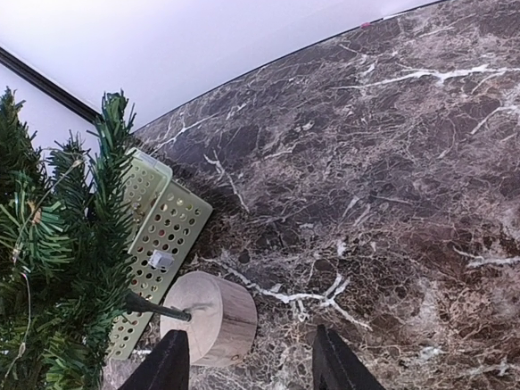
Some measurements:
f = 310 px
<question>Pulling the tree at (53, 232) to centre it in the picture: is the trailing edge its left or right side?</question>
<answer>Left.</answer>
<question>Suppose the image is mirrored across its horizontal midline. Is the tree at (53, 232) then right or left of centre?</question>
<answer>Left.</answer>
